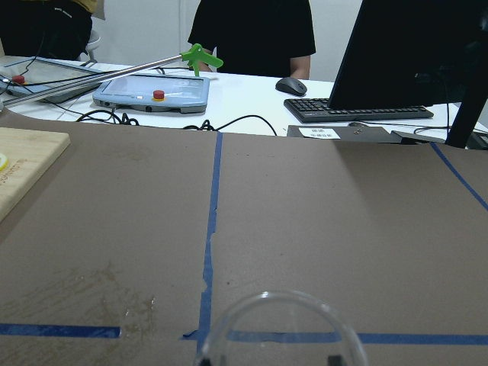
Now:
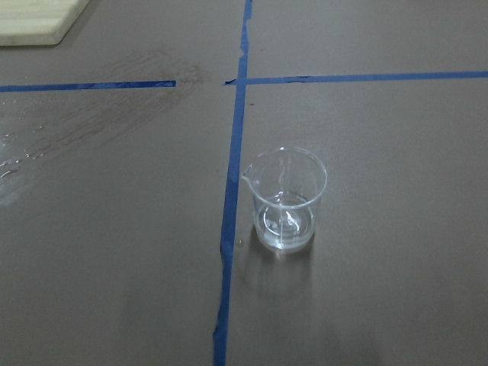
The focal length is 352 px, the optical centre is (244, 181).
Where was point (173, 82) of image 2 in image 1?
[116, 330]
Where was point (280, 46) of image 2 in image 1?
[249, 279]
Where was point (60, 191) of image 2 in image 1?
out of view
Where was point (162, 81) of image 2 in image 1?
[103, 327]
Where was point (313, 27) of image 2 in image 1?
[283, 253]
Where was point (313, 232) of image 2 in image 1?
out of view
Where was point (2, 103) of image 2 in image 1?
out of view
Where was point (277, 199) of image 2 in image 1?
out of view
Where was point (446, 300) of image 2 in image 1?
out of view
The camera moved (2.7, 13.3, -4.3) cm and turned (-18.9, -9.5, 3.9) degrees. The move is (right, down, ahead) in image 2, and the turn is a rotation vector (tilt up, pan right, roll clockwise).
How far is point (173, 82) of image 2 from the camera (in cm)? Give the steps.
Match in image 1: (116, 330)
Lens distortion: small
Without the rotation = (116, 330) rotated by (18.9, 9.5, -3.9) degrees = (192, 208)
Disparity in y = 208 - 82 = 126 px
Pixels from centre = 208 - 181 = 27 px
Depth = (focal length × move down - pixels from centre × move ahead) / disparity = (352 × 13.3 - 27 × (-4.3)) / 126 = (4681.6 - (-116.1)) / 126 = 4797.7 / 126 = 38.1 cm
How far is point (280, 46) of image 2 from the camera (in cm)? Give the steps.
Match in image 1: (249, 279)
Lens distortion: small
Without the rotation = (249, 279) rotated by (18.9, 9.5, -3.9) degrees = (310, 158)
Disparity in y = 158 - 46 = 112 px
Pixels from centre = 158 - 181 = -23 px
Depth = (focal length × move down - pixels from centre × move ahead) / disparity = (352 × 13.3 - (-23) × (-4.3)) / 112 = (4681.6 - 98.9) / 112 = 4582.7 / 112 = 40.9 cm
